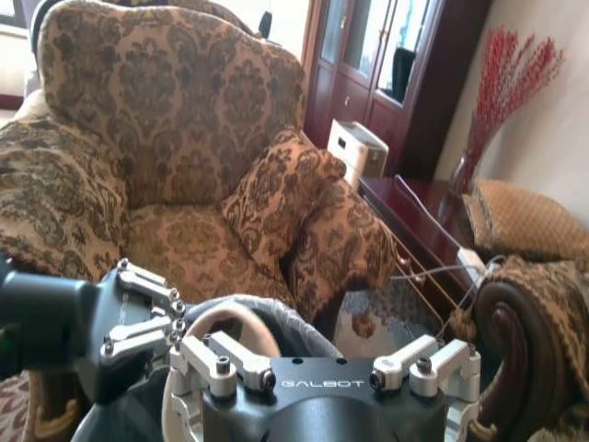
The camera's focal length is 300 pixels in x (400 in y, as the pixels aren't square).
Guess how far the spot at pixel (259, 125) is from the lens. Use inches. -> 52.8
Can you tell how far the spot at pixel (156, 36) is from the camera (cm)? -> 110.4
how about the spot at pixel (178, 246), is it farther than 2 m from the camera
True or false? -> false
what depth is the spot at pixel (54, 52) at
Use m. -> 1.002
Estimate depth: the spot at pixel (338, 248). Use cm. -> 98.9
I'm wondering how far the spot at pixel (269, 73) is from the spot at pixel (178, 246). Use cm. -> 68.3
